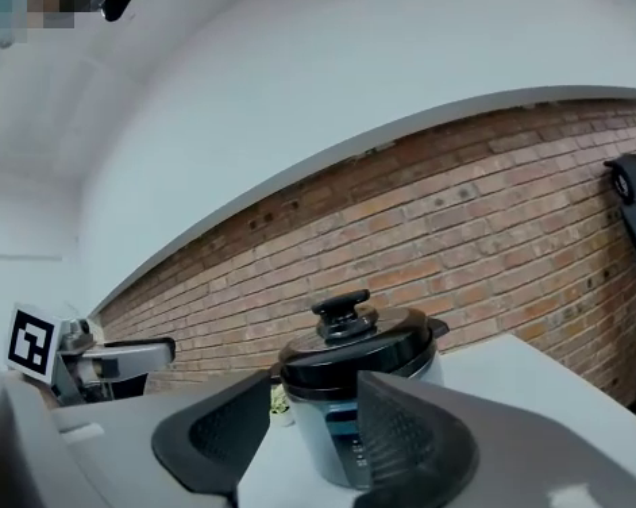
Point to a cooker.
(338, 418)
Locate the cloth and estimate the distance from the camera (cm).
This photo doesn't show any cloth.
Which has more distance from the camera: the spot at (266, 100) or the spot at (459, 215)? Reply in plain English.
I think the spot at (266, 100).
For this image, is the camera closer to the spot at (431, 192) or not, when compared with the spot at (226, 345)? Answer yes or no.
yes
